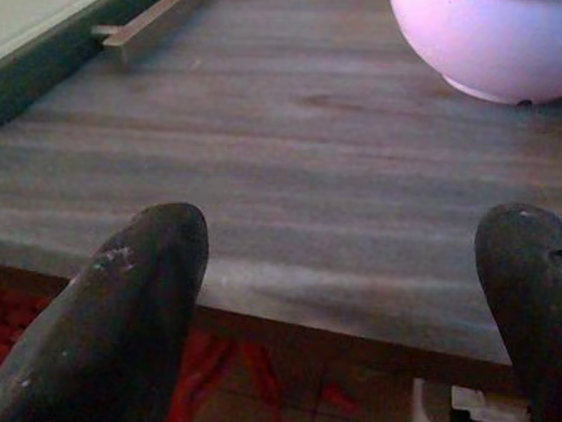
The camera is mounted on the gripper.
- Is the spot at (220,181) in excess of 4 inches from the lens?
- Yes
- Is the spot at (365,141) in excess of 20 inches from the lens?
- No
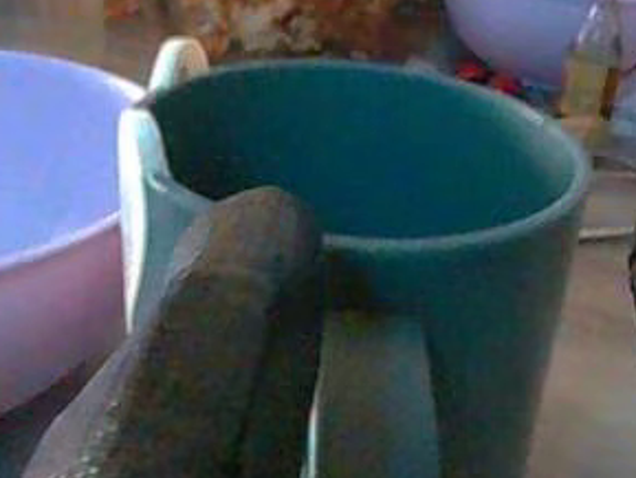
- Is the spot at (379,45) in excess of 48 inches from the lens?
- No
- Is the spot at (527,227) in excess of 2.2 inches from the lens?
- Yes
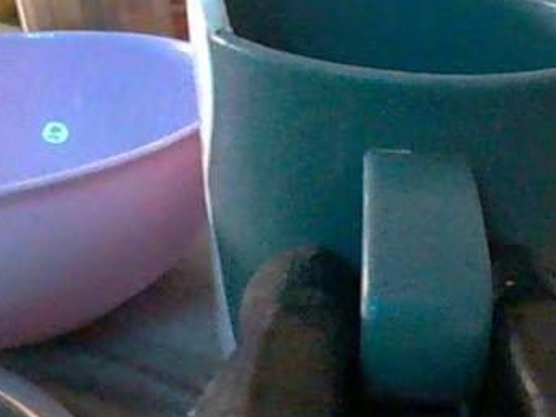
- Is the spot at (374,231) in excess of 1.3 inches from the lens?
- Yes
- Is the spot at (331,345) in excess of 5 inches from the lens?
- No
